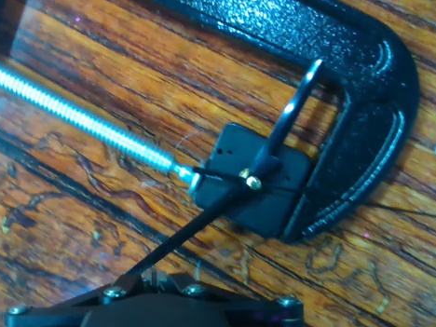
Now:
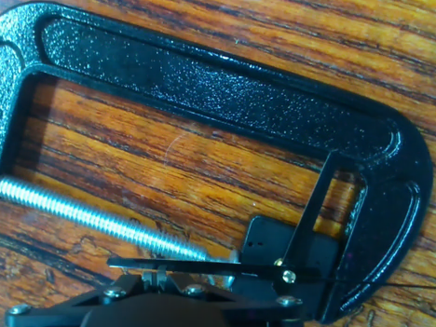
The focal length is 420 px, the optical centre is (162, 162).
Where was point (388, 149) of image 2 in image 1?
[375, 67]
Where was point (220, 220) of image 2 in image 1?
[193, 131]
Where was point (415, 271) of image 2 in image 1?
[388, 207]
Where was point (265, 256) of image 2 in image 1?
[232, 165]
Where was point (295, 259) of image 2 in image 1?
[263, 170]
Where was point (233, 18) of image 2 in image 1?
out of view
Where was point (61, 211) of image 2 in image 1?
[28, 95]
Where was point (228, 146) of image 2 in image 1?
[211, 52]
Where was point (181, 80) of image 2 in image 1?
out of view
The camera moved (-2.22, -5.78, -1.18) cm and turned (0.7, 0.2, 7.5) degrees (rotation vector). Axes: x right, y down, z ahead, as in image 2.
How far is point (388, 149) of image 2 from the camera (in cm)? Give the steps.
In image 1: (375, 67)
Lens distortion: small
With the camera's turn undone = (375, 67) rotated by (-0.7, -0.2, -7.5) degrees = (359, 46)
Disparity in y = 46 - 149 = -103 px
Pixels from centre = 46 - 162 = -116 px
Depth = (focal length · move down - pixels from centre · move ahead) / disparity = (420 · (-5.78) - (-116) · (-1.18)) / (-103) = (-2427.6 - 136.88) / (-103) = -2564.48 / (-103) = 24.9 cm
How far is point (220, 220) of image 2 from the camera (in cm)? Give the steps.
In image 1: (193, 131)
Lens distortion: small
With the camera's turn undone = (193, 131) rotated by (-0.7, -0.2, -7.5) degrees = (188, 132)
Disparity in y = 132 - 220 = -88 px
Pixels from centre = 132 - 162 = -30 px
Depth = (focal length · move down - pixels from centre · move ahead) / disparity = (420 · (-5.78) - (-30) · (-1.18)) / (-88) = (-2427.6 - 35.4) / (-88) = -2463 / (-88) = 28.0 cm
